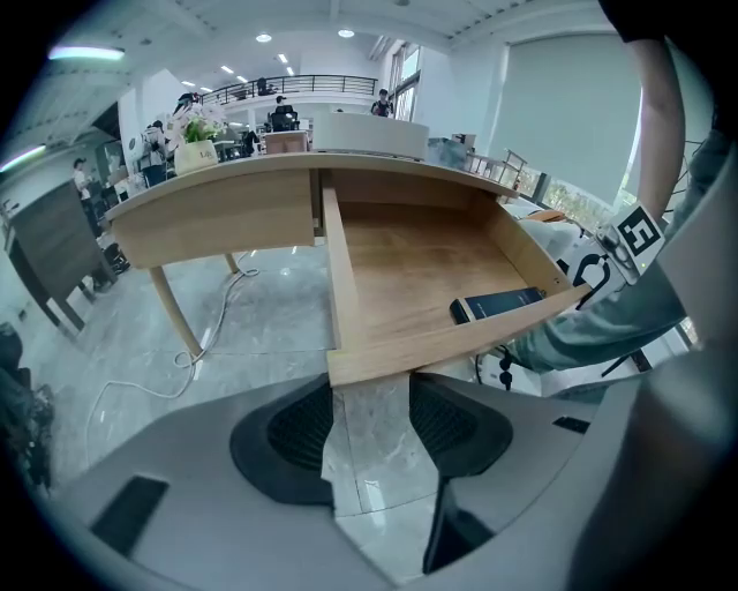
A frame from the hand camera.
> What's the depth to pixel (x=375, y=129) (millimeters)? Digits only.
292
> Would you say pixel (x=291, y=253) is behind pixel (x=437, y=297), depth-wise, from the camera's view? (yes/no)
Yes.
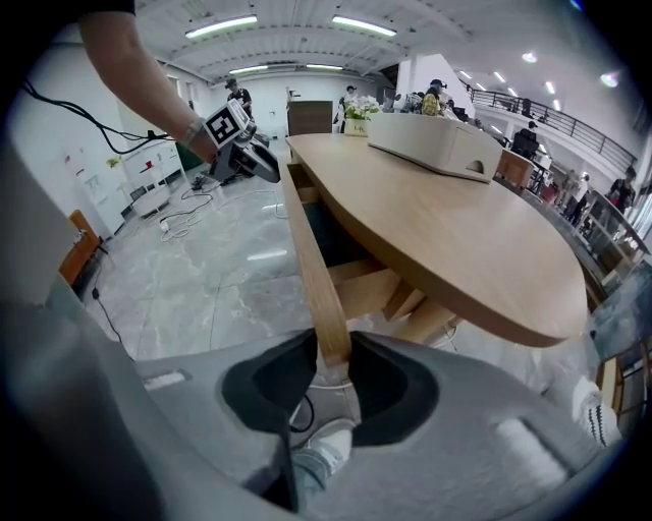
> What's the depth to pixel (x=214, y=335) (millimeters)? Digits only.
437
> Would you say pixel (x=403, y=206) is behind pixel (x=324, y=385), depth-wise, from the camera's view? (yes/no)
No.
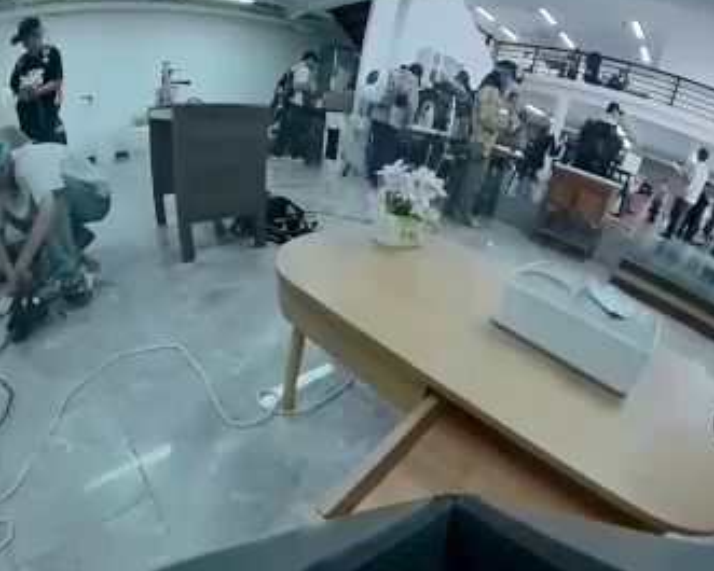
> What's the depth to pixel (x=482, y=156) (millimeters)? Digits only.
3123
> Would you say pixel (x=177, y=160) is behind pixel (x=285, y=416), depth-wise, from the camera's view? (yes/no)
Yes.
